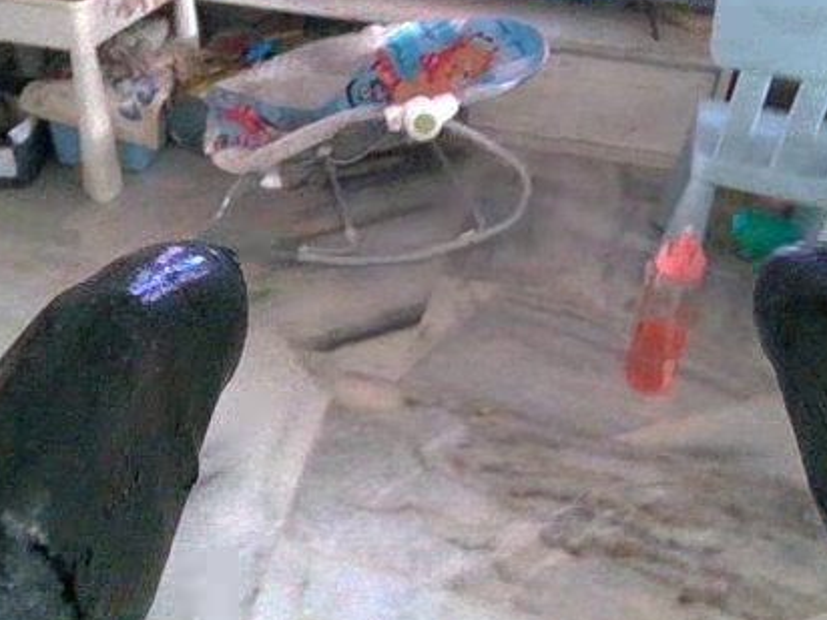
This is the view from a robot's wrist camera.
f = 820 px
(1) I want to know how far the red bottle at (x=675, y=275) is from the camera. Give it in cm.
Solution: It's about 113.5 cm away.
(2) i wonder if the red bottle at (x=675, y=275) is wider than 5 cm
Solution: yes
